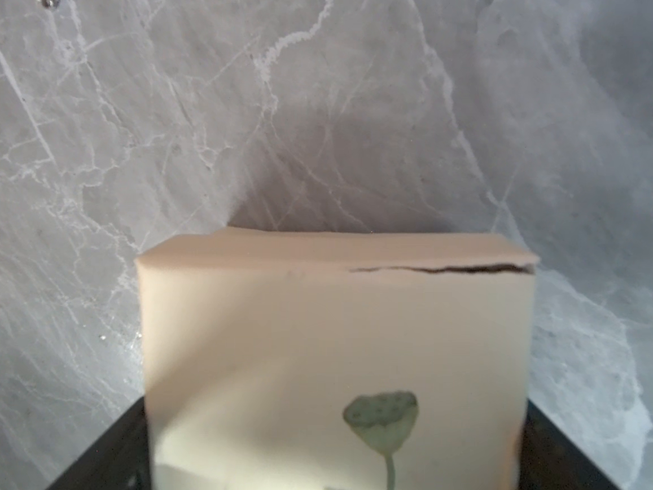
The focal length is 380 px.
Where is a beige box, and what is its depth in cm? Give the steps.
Pixel: (338, 354)
Endpoints: (145, 386), (526, 386)
Span in pixels = 526 - 145 = 381 px
Actual span ≈ 8.2 cm
Distance from the camera = focal length × actual span / span in pixels = 380 × 8.2 / 381 = 8.2 cm
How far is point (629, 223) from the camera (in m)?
0.128
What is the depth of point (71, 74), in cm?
13.3
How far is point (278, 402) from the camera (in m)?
0.082
